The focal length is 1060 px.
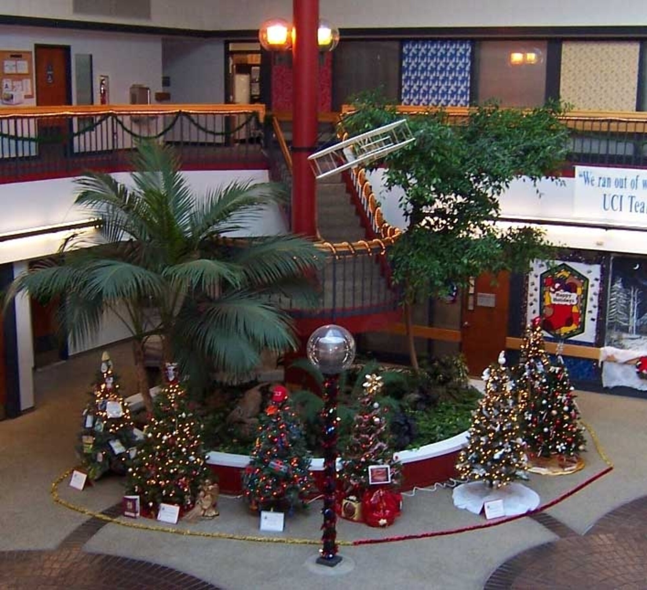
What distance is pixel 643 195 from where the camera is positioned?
50.7 ft

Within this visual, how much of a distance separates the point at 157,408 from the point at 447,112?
6724 mm

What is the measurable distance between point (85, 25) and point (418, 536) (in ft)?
40.5

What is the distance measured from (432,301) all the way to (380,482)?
694 centimetres

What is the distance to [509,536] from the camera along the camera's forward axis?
11.3 m

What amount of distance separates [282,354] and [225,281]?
86.9 inches

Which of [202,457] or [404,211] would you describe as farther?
[404,211]

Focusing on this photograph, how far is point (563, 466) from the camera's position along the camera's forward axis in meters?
13.3

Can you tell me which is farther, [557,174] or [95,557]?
[557,174]

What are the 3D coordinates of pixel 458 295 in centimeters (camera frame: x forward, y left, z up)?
(1766, -224, -1)

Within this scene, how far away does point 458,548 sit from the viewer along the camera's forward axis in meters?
11.1

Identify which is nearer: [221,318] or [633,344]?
[221,318]

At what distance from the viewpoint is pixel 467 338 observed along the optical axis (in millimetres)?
17594

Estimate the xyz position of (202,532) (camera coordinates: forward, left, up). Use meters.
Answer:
(11.30, 1.28, -2.53)

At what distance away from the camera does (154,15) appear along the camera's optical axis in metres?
21.1

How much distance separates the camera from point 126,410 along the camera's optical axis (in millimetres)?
12422

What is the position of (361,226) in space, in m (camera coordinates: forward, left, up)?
(16.33, -0.59, 1.05)

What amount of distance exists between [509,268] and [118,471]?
18.2 feet

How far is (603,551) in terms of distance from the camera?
1101cm

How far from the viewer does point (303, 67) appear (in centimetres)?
1407

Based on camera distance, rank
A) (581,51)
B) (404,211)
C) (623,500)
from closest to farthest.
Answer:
(623,500) → (404,211) → (581,51)

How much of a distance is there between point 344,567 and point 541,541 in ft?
7.26

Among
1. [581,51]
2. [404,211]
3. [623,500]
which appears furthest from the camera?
[581,51]
